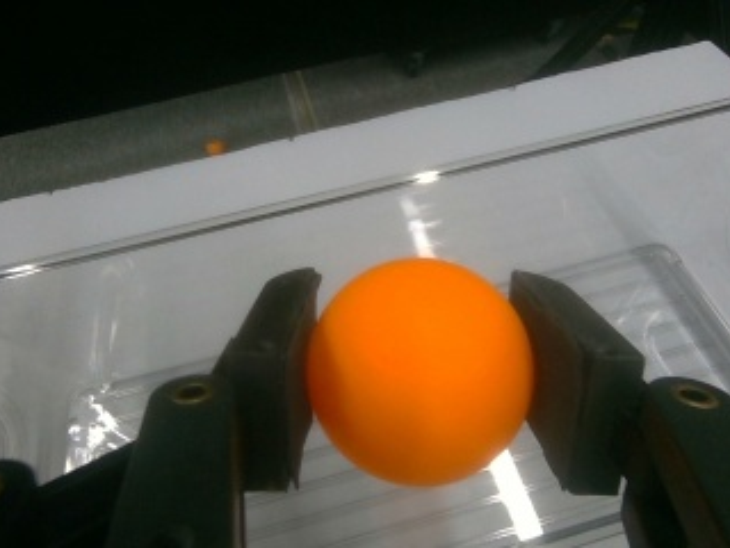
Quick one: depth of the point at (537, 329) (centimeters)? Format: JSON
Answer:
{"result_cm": 8.4}
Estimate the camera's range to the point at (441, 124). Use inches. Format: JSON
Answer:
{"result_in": 10.3}
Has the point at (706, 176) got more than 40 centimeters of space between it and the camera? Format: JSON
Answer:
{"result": false}
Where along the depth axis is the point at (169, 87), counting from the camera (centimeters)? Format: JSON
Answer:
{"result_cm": 114.4}
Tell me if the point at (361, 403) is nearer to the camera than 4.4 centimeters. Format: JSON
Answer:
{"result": false}
